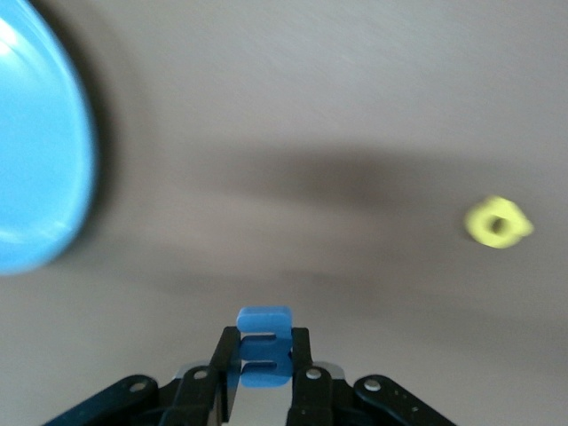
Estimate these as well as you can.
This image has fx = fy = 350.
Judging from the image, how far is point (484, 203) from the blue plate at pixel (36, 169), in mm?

Approx. 282 mm

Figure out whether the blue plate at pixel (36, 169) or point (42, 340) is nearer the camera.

The blue plate at pixel (36, 169)

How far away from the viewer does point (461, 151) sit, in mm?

Approx. 187 mm

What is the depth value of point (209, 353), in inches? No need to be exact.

Approx. 10 in

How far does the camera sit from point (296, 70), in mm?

Approx. 189 mm

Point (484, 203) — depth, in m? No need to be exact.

Approx. 0.19 m

